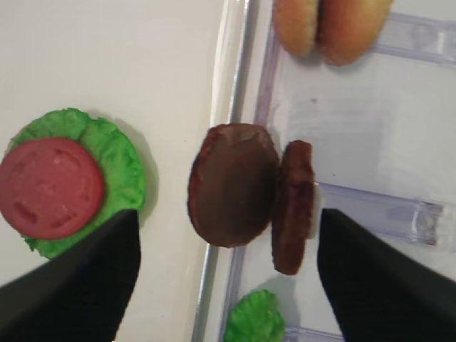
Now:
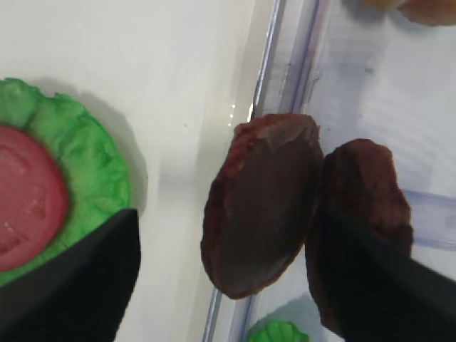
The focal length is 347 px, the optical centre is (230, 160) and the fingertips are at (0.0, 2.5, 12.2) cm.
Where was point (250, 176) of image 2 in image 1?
[216, 157]
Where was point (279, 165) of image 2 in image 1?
[237, 155]
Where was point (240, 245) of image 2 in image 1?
[213, 204]
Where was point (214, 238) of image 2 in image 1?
[193, 193]
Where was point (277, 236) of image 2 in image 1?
[244, 209]
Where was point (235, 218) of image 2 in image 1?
[206, 182]
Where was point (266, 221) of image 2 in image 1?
[232, 193]
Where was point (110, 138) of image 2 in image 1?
[133, 147]
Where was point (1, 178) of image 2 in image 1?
[61, 173]
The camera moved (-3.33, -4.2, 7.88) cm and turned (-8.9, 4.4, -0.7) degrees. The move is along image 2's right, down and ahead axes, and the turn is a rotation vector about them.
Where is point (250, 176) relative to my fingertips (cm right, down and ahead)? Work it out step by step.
Same point in image 1: (216, 157)
Lens distortion: small
Corrected for the turn = (216, 157) rotated by (8.9, -4.4, 0.7) degrees = (189, 102)
Parallax in y = 102 - 176 = -74 px
Pixels from centre = 102 - 160 = -58 px
Depth = (focal length · move down - pixels from centre · move ahead) / parallax = (347 · (-4.2) - (-58) · 7.88) / (-74) = (-1457.4 - (-457.04)) / (-74) = -1000.36 / (-74) = 13.5 cm
Right of the camera = (x - centre x) · depth / focal length = (250 - 230) · 13.5 / 347 = 0.8 cm
Down from the camera = (y - centre y) · depth / focal length = (176 - 160) · 13.5 / 347 = 0.6 cm
Offset = (right, down, depth) - fingertips = (0.8, 0.6, 13.5) - (0.0, 2.5, 12.2) = (0.8, -1.9, 1.3) cm
Would closing now pinch that exact spot? no
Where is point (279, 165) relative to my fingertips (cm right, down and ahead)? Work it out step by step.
Same point in image 1: (237, 155)
Lens distortion: small
Corrected for the turn = (237, 155) rotated by (8.9, -4.4, 0.7) degrees = (211, 100)
Parallax in x = 211 - 279 = -68 px
Pixels from centre = 211 - 230 = -19 px
Depth = (focal length · move right - pixels from centre · move ahead) / parallax = (347 · (-3.33) - (-19) · 7.88) / (-68) = (-1155.51 - (-149.72)) / (-68) = -1005.79 / (-68) = 14.8 cm
Right of the camera = (x - centre x) · depth / focal length = (279 - 230) · 14.8 / 347 = 2.1 cm
Down from the camera = (y - centre y) · depth / focal length = (165 - 160) · 14.8 / 347 = 0.2 cm
Offset = (right, down, depth) - fingertips = (2.1, 0.2, 14.8) - (0.0, 2.5, 12.2) = (2.1, -2.3, 2.6) cm
Would closing now pinch that exact spot? no
